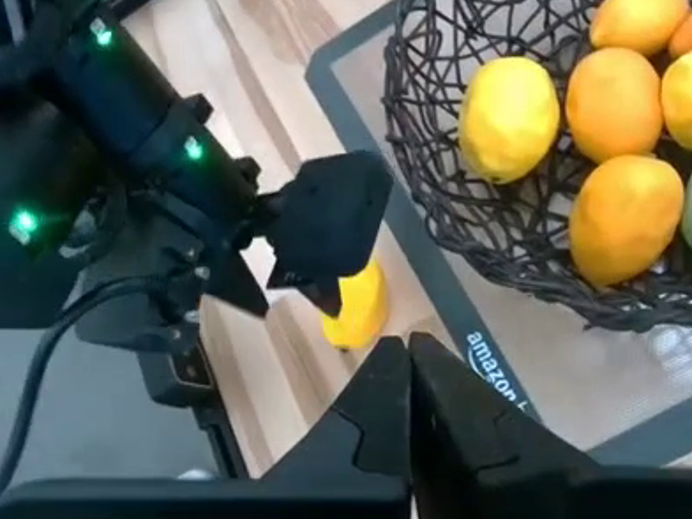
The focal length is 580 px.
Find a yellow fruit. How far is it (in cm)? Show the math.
Position in the image: (511, 110)
Endpoints: (509, 57), (509, 180)
Size in the image = 180 - 57 = 123 px
Actual size ≈ 8.0 cm
Depth = focal length * actual size / size in the image = 580 * 8.0 / 123 = 37.7 cm
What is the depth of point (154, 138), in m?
0.24
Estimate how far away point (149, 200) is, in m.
0.25
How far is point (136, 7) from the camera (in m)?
0.66
